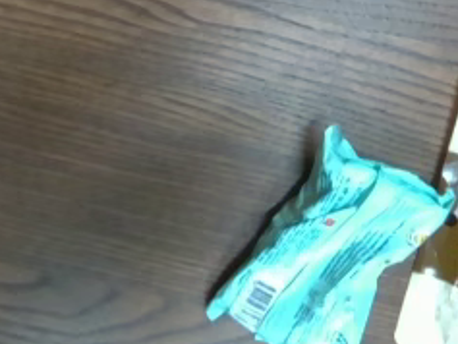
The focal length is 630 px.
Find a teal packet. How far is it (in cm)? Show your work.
Pixel: (364, 213)
Edges: (272, 219), (375, 284)
Size in pixels = sqrt((375 - 272)^2 + (284 - 219)^2) = 122 px
Actual size ≈ 6.1 cm
Distance = focal length * actual size / size in pixels = 630 * 6.1 / 122 = 31.5 cm
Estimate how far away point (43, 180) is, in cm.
33.6
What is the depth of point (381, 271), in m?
0.317
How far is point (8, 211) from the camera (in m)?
0.338
